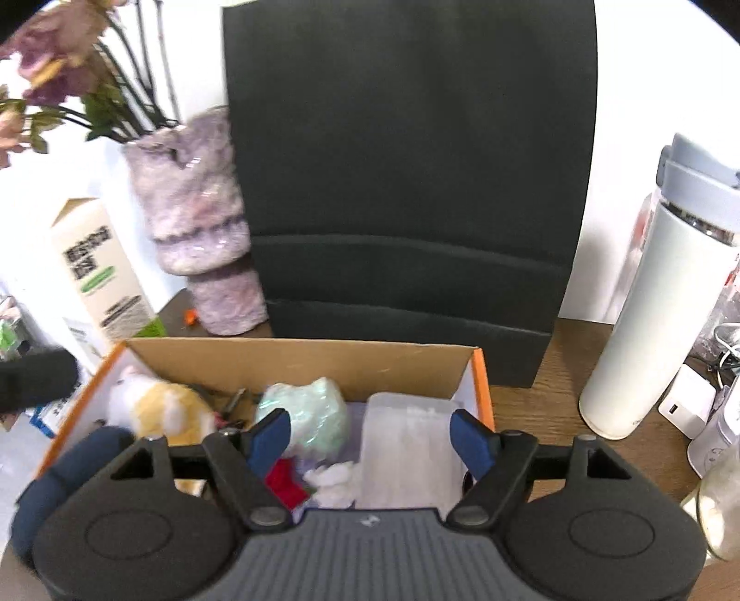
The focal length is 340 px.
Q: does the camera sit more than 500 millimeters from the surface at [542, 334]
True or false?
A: false
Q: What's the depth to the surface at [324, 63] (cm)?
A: 17.3 centimeters
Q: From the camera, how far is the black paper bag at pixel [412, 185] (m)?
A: 0.215 meters
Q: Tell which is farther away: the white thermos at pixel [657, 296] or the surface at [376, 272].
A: the surface at [376, 272]
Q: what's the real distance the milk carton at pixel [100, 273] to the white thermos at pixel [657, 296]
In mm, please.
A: 459 millimeters
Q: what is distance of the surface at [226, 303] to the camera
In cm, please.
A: 34.8 centimeters
